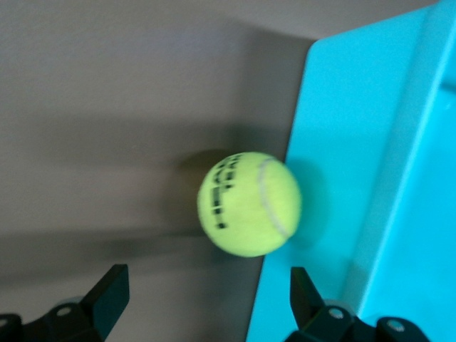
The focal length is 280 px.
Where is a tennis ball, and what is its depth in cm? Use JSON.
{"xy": [250, 202], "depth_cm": 15.6}
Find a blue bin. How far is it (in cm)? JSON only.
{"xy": [385, 142], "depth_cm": 14.4}
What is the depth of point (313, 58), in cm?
20.1
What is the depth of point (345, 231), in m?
0.165
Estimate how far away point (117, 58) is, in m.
0.156
